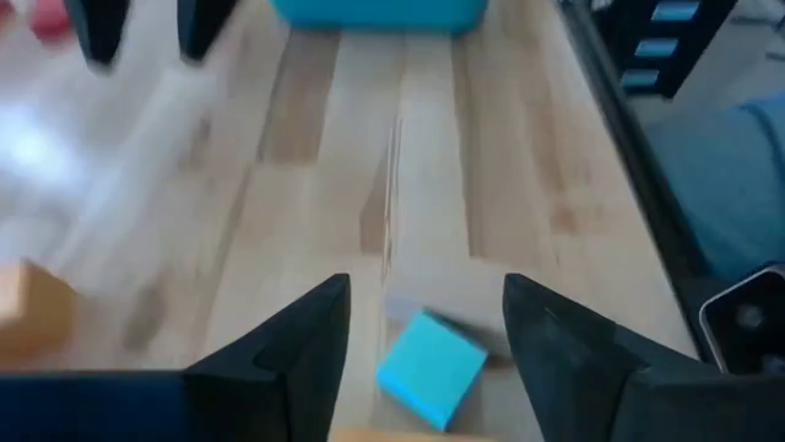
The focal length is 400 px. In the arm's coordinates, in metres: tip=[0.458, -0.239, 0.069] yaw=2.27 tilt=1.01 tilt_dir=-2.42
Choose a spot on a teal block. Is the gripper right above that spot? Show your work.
Teal block: pixel (428, 361)
Spot straight below the gripper: (428, 351)
Error right in the image ≈ 0.000 m
Error up in the image ≈ -0.004 m
Image right, in the arm's axes = (cos(yaw), sin(yaw)) = (cos(2.27), sin(2.27)) = (-0.644, 0.765)
Image up, in the arm's axes = (-sin(yaw), cos(yaw)) = (-0.765, -0.644)
Move = error right × image right + error up × image up = 0.000 × (-0.644, 0.765) + (-0.004) × (-0.765, -0.644) = (0.003, 0.003) m
New position = tip + move = (0.458, -0.239) + (0.003, 0.003) = (0.461, -0.236) m
Distance to move = √(0.003² + 0.003²) = 0.004 m
Lined up (within 0.02 m)? 0.004 < 0.02, so yes
